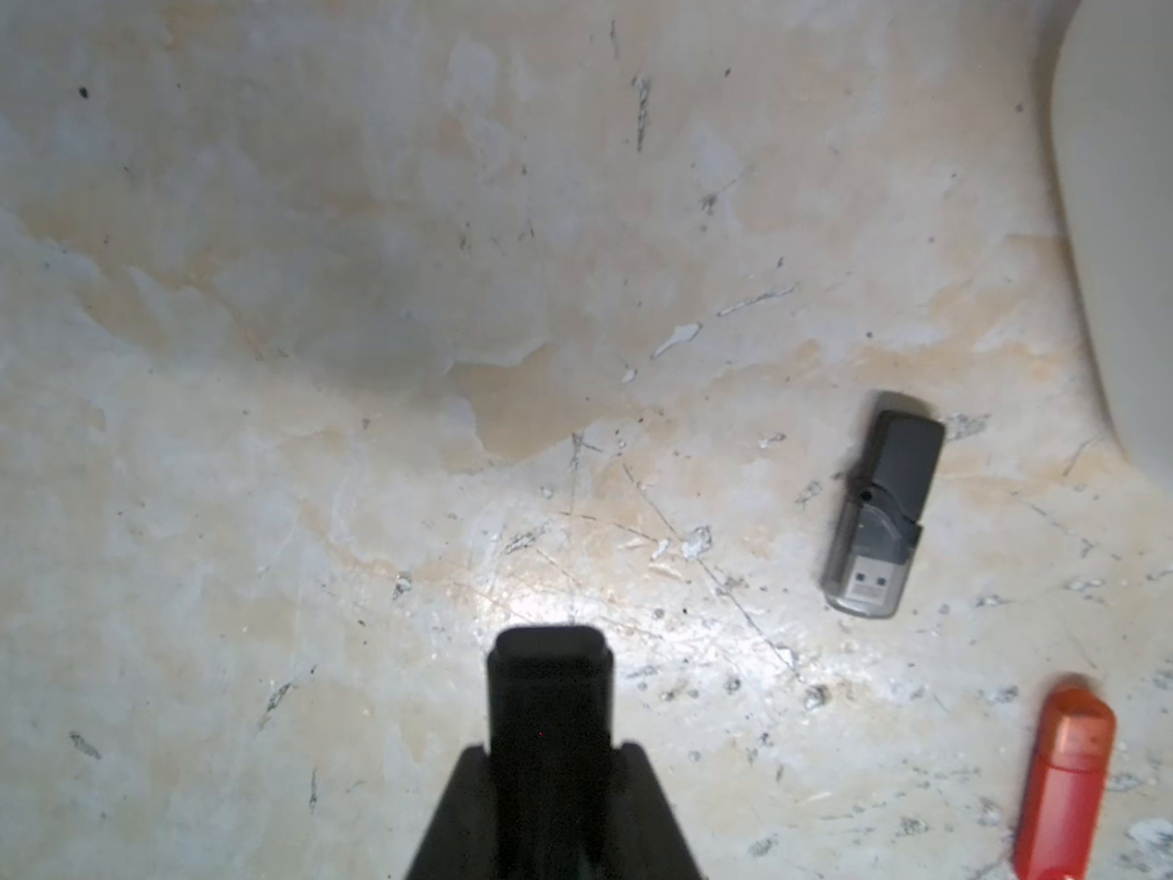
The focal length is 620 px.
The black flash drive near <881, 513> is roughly 0.8 inches across.
